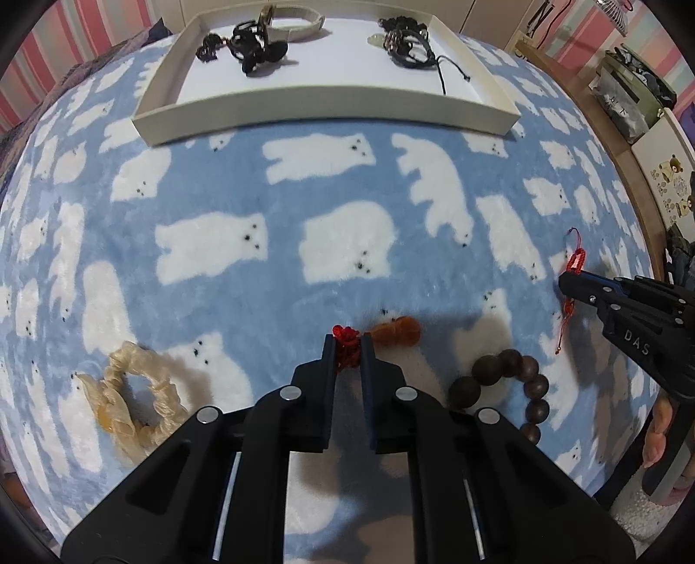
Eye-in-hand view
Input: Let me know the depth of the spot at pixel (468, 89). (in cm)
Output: 22.4
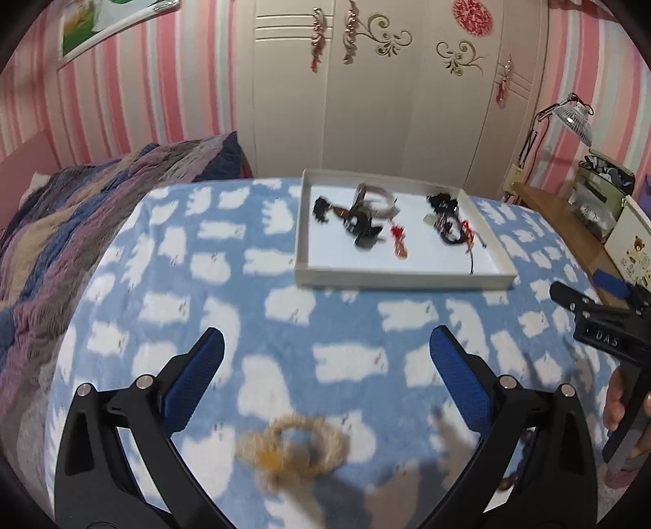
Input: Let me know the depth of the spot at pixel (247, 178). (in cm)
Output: 114.5
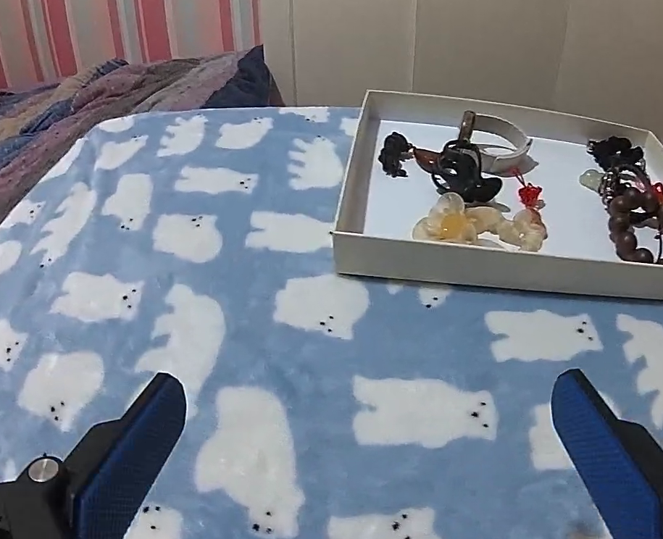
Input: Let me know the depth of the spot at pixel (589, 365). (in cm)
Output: 23.0
